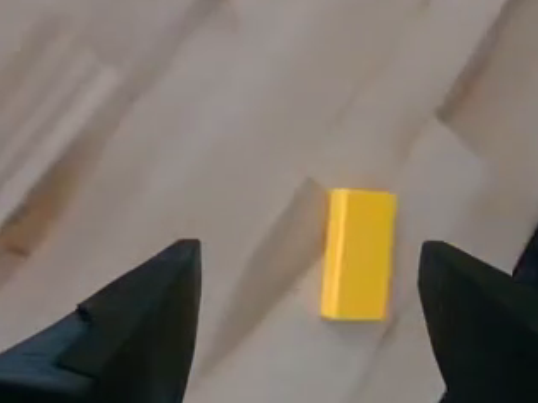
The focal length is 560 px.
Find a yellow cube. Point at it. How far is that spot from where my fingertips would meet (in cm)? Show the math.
Where the fingertips would meet: at (321, 269), depth ≈ 11.0 cm
Yellow cube: at (362, 209), depth ≈ 27.1 cm
Ahead = object depth − fingertip depth = 27.1 − 11.0 = 16.1 cm
Right of the fingertips ≈ 3.5 cm
Down from the fingertips ≈ -0.1 cm
Distance = √(ahead² + right² + down²) = √(16.1² + 3.5² + (-0.1)²) = 16.5 cm
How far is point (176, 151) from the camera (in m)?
0.249
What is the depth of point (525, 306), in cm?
7.8
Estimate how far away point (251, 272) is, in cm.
26.1
